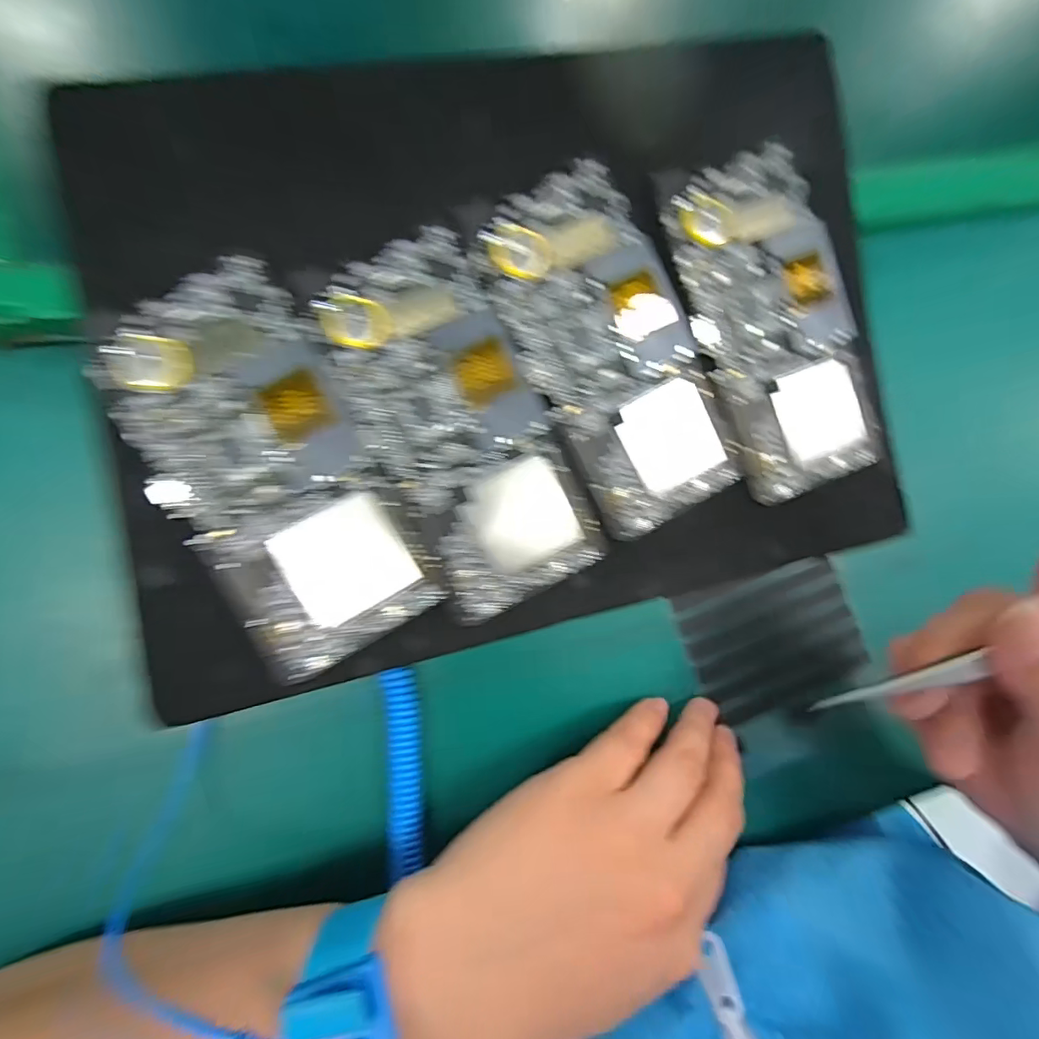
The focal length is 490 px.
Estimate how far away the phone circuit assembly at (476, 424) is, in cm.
20.1
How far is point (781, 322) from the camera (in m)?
0.228
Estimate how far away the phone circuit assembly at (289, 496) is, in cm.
18.9
